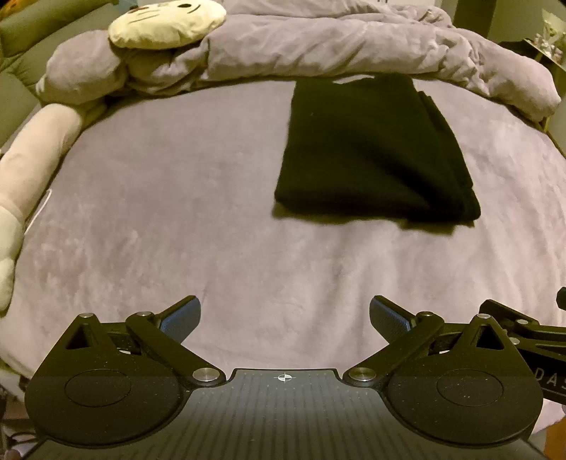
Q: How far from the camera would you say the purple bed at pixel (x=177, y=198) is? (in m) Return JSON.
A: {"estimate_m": 0.367}
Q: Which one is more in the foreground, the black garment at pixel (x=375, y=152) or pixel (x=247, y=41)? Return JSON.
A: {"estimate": "black garment at pixel (x=375, y=152)"}
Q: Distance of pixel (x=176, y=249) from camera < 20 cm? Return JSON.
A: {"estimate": false}
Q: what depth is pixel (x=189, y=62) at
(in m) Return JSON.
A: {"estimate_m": 0.499}
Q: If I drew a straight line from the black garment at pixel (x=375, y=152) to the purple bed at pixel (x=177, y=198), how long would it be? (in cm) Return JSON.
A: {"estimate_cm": 28.4}
